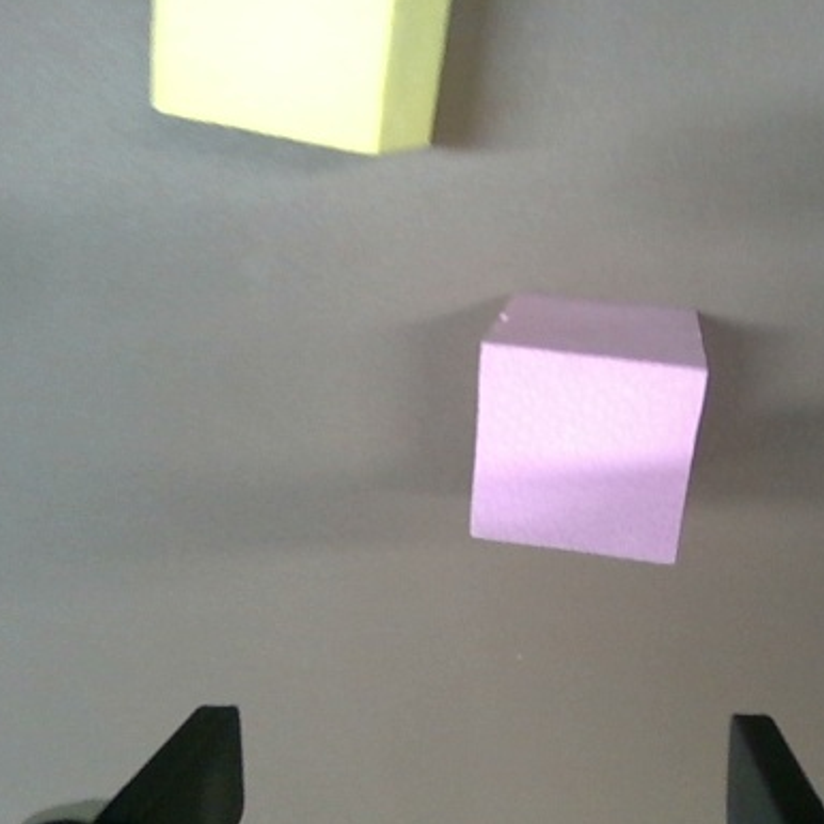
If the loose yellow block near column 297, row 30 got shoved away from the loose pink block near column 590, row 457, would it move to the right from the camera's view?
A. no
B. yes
A.
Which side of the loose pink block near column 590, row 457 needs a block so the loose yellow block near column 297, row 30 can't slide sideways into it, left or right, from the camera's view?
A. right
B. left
B.
